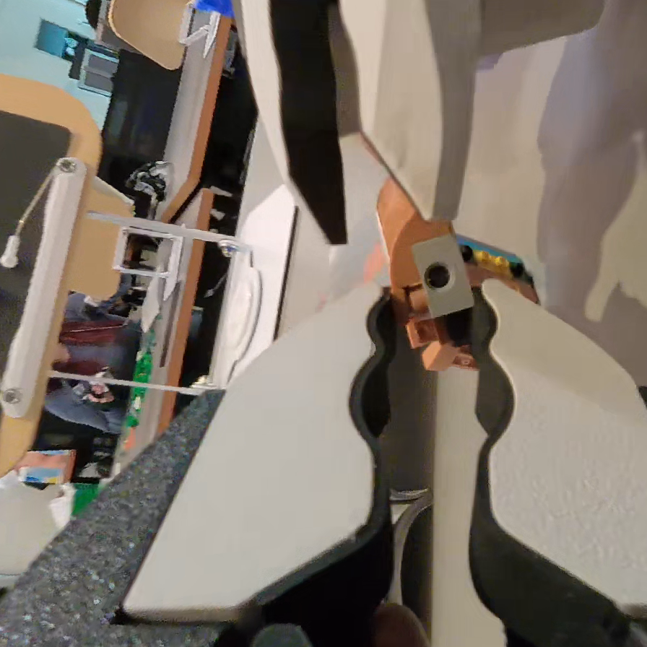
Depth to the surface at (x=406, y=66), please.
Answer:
Around 10.2 cm.
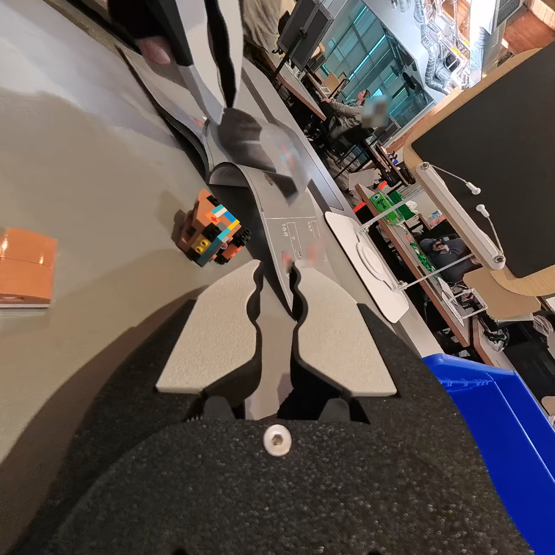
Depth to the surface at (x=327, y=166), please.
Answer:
Around 414.8 cm.
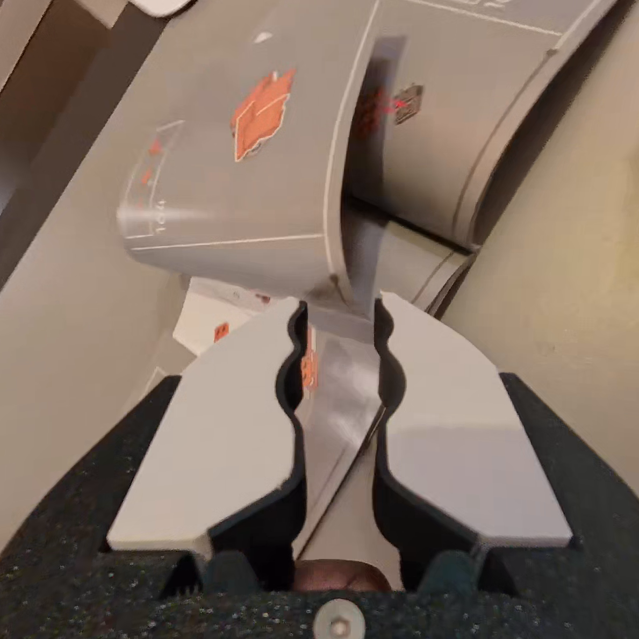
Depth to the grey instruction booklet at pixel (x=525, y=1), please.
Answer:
Around 15.2 cm.
